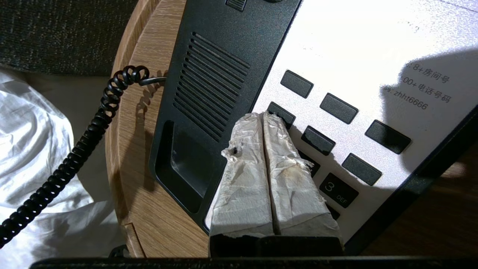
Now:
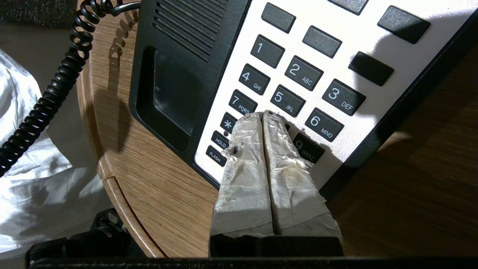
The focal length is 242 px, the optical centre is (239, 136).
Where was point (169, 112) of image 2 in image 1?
[184, 173]
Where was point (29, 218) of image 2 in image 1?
[49, 251]
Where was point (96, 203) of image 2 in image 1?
[113, 236]
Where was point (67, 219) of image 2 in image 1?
[83, 252]
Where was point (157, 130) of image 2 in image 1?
[172, 191]
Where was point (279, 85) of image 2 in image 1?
hidden
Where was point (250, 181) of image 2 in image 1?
on the gripper
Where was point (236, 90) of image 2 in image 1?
hidden
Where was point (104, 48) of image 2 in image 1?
[131, 107]
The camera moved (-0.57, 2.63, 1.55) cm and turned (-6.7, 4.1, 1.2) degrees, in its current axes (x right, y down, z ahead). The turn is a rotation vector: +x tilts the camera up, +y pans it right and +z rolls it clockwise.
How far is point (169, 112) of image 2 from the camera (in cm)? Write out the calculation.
Same point in image 1: (184, 173)
Lens distortion: small
Corrected for the turn = (184, 173) rotated by (6.7, -4.1, -1.2) degrees = (167, 146)
Disparity in y = 146 - 112 = 34 px
Pixels from centre = 146 - 136 = 10 px
Depth = (focal length × move down - pixels from centre × move ahead) / disparity = (242 × 2.63 - 10 × 1.55) / 34 = (636.46 - 15.5) / 34 = 620.96 / 34 = 18.3 cm
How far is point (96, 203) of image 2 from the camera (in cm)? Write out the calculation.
Same point in image 1: (113, 236)
Lens distortion: small
Corrected for the turn = (113, 236) rotated by (6.7, -4.1, -1.2) degrees = (98, 210)
Disparity in y = 210 - 203 = 7 px, too small to triangulate
Estimated depth ≈ 62.7 cm
